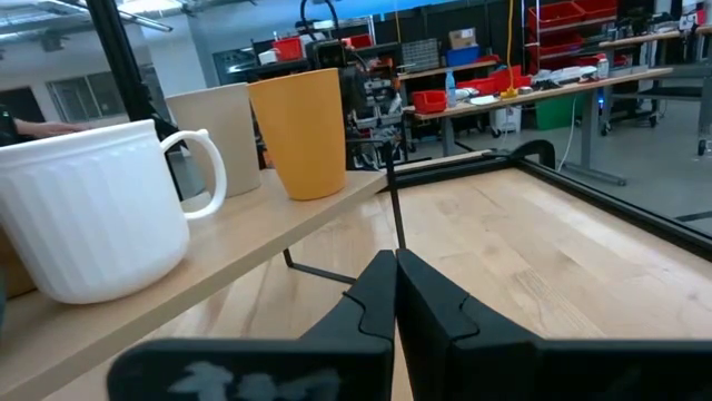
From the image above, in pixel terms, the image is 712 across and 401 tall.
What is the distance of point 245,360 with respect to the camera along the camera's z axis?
0.035 m

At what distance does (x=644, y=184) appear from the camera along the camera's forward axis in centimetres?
247.0

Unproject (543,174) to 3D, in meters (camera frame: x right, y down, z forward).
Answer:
(0.346, -0.053, 0.667)

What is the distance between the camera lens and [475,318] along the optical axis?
0.209 ft

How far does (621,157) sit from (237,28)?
446.1 centimetres

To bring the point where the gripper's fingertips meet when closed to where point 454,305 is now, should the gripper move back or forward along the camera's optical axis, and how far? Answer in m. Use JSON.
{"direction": "back", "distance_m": 0.041}

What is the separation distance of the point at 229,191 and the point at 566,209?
476 mm

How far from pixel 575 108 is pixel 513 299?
4.148 m

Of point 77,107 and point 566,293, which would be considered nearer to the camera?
point 566,293

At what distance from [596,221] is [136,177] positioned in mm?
536

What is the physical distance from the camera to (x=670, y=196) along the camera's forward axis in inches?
87.86

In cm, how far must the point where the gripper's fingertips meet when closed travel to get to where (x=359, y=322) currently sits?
4.8

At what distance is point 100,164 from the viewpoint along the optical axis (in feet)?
0.577

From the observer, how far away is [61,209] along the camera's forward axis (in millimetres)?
172

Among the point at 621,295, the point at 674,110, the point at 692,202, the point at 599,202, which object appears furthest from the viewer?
the point at 674,110

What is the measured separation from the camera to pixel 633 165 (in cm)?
282.9

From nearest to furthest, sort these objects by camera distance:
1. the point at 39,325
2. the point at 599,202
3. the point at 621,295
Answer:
the point at 39,325
the point at 621,295
the point at 599,202

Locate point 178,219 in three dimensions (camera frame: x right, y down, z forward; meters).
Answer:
(-0.111, 0.011, 0.222)

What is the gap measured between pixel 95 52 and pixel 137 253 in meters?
5.016

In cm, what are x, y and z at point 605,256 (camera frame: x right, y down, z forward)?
(28.4, 6.1, 40.8)

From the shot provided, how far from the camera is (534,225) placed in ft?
1.673

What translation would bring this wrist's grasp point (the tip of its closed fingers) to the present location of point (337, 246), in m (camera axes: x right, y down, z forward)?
(-0.041, 0.049, 0.446)

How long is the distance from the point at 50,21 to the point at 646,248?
17.331 ft

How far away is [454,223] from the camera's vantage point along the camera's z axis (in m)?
0.565

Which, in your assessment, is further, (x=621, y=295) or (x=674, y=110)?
(x=674, y=110)

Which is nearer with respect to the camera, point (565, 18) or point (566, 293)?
point (566, 293)

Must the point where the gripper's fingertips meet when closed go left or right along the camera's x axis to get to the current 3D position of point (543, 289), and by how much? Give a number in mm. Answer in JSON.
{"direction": "right", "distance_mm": 185}
